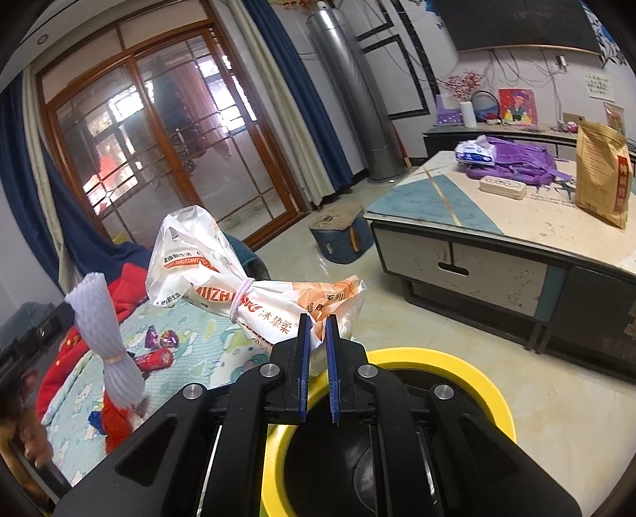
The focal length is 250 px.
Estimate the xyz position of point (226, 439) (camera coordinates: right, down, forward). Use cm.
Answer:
(-2.3, 4.5, 4.6)

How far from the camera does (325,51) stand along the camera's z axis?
5.431ft

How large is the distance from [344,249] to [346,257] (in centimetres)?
4.7

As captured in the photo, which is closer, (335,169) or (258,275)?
(258,275)

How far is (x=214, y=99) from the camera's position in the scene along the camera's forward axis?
1654 millimetres

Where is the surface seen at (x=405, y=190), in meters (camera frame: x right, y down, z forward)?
(0.321, -0.252, 0.847)

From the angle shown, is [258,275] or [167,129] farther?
[167,129]

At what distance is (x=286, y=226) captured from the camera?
7.277ft

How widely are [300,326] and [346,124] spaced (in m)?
2.484

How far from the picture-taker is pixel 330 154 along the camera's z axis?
2.029 metres

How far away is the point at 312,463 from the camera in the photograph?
10.19 inches

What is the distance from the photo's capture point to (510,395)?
0.475 meters

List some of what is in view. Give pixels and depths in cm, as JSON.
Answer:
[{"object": "low coffee table", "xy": [501, 214], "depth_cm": 51.2}, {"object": "yellow-rimmed bin", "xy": [441, 359], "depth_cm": 23.8}, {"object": "small stool", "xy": [340, 234], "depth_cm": 128.0}]

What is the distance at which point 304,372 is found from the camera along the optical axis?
0.253ft

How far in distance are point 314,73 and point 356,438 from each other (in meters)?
2.532

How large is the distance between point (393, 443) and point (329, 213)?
4.712ft

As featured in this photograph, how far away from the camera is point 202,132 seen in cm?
168.9

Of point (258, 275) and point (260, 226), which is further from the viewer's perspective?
point (260, 226)
